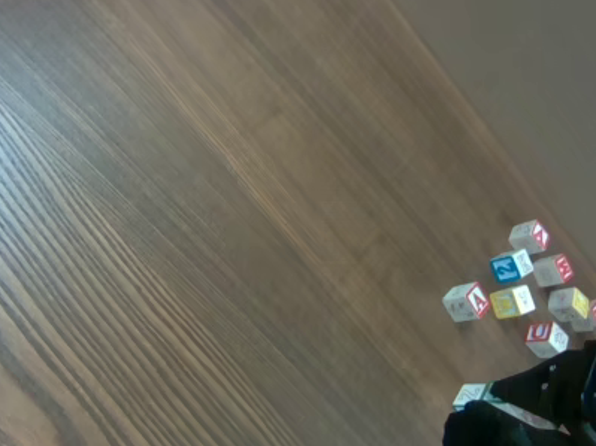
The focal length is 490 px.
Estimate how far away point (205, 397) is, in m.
0.372
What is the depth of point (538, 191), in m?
0.664
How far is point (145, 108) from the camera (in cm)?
41.1
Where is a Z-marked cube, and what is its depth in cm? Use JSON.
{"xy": [466, 299], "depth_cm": 50.2}
